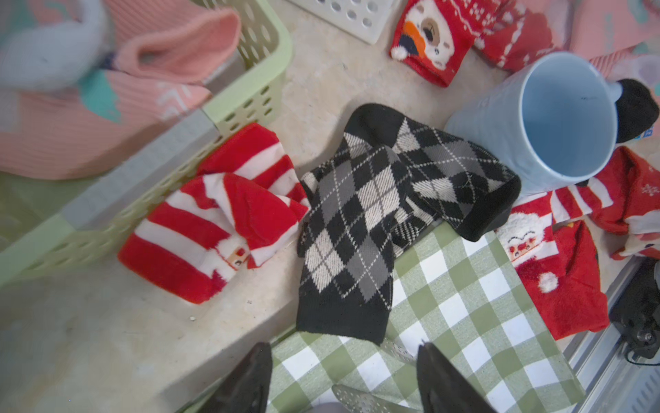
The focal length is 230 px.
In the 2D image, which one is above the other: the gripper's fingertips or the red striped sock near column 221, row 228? the red striped sock near column 221, row 228
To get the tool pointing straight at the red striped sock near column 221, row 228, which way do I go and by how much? left 8.9 cm; up 0.2 cm
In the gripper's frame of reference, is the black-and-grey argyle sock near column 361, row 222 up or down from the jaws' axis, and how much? up 0.8 cm
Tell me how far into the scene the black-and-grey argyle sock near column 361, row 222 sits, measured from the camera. roughly 17.2 cm
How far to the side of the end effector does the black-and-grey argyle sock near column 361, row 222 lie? right 1.7 cm
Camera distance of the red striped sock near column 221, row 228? roughly 17.6 cm
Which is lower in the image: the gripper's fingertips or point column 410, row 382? point column 410, row 382
